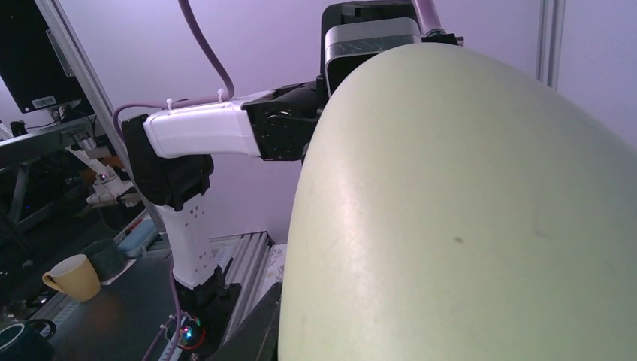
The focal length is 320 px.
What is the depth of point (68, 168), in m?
3.46
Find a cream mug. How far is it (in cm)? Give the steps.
Pixel: (71, 278)
Endpoints: (60, 262), (85, 300)
Apparent size = √((85 - 60)² + (300 - 262)²) = 45 px
Physical size ≈ 11.8 cm
Distance from the camera = focal length × physical size / apparent size = 320 × 11.8 / 45 = 83.9 cm
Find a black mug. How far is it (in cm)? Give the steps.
Pixel: (104, 256)
Endpoints: (94, 242), (116, 274)
Apparent size = √((116 - 94)² + (274 - 242)²) = 39 px
Physical size ≈ 10.7 cm
Distance from the camera = focal length × physical size / apparent size = 320 × 10.7 / 39 = 87.8 cm
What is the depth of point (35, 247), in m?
2.86
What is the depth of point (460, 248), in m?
0.06
